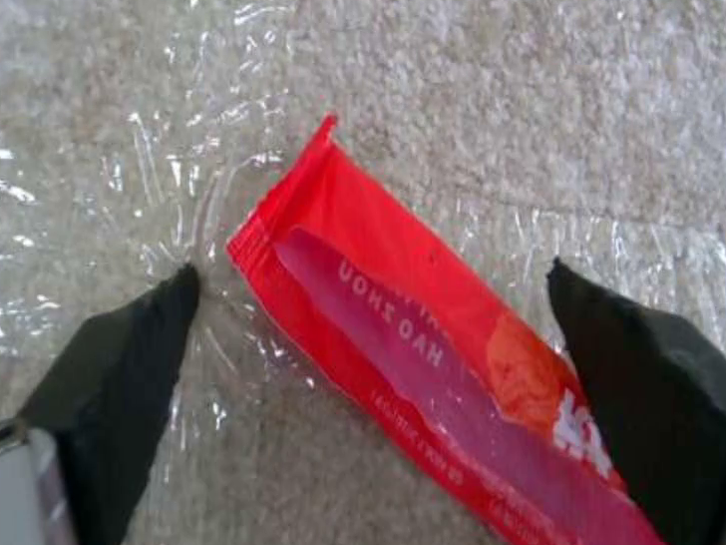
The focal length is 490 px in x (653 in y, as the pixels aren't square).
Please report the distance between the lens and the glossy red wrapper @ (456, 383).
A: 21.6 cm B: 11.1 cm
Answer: B
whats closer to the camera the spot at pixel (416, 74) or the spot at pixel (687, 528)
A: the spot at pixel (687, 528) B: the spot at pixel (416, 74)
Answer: A
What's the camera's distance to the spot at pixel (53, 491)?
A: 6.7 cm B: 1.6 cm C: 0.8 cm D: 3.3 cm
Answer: A
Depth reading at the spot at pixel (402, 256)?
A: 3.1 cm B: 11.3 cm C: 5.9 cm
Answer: B
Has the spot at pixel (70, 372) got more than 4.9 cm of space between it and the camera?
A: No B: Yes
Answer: B
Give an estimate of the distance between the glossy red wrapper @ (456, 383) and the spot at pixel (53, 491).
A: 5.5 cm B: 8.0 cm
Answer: B
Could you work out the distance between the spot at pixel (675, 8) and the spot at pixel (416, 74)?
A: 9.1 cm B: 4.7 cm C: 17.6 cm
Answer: A
